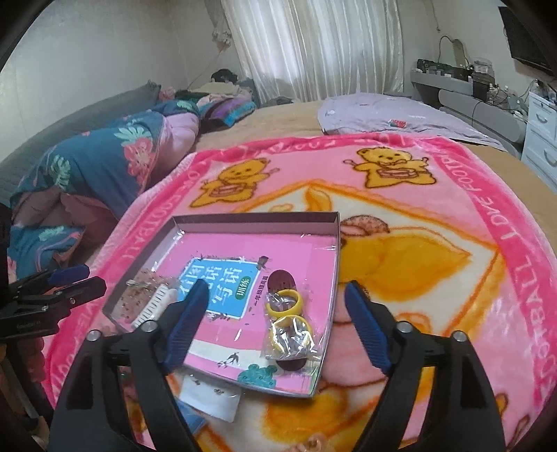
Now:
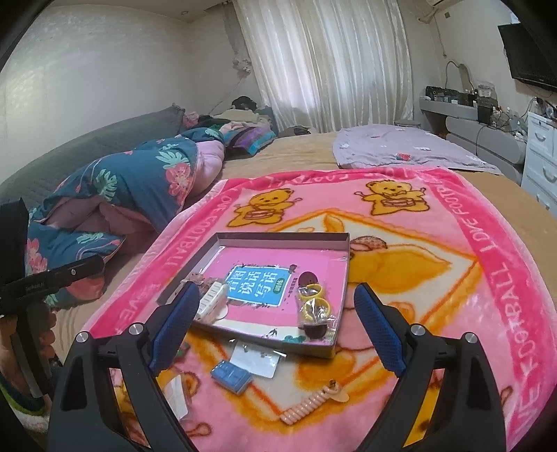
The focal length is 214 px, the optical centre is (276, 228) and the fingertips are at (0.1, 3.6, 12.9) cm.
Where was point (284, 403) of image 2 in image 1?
out of view
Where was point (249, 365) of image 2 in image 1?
[203, 403]
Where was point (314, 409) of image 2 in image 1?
out of view
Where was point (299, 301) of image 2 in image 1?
[268, 317]
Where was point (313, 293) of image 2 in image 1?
[287, 305]
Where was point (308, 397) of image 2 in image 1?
[280, 450]
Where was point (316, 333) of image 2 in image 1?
[291, 366]
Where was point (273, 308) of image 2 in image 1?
[235, 321]
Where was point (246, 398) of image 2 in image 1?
[202, 444]
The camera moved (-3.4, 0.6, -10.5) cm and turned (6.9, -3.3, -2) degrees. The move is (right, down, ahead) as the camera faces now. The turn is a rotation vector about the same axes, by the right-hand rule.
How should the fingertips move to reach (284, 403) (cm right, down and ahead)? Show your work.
Same point in image 1: out of view, so can't triangulate
Depth ≈ 18.2 cm
Right of the camera ≈ 0.9 cm
Down from the camera ≈ 20.0 cm
From the fingertips = (right, down, depth) − fingertips = (0.9, 20.0, 18.2) − (0.1, 3.6, 12.9) = (0.8, 16.4, 5.3) cm
Between the fingers? no
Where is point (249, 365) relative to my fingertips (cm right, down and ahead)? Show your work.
Same point in image 1: (203, 403)
Lens distortion: too large to triangulate
Depth ≈ 23.3 cm
Right of the camera ≈ -3.5 cm
Down from the camera ≈ 17.8 cm
From the fingertips = (right, down, depth) − fingertips = (-3.5, 17.8, 23.3) − (0.1, 3.6, 12.9) = (-3.6, 14.2, 10.4) cm
Between the fingers? no
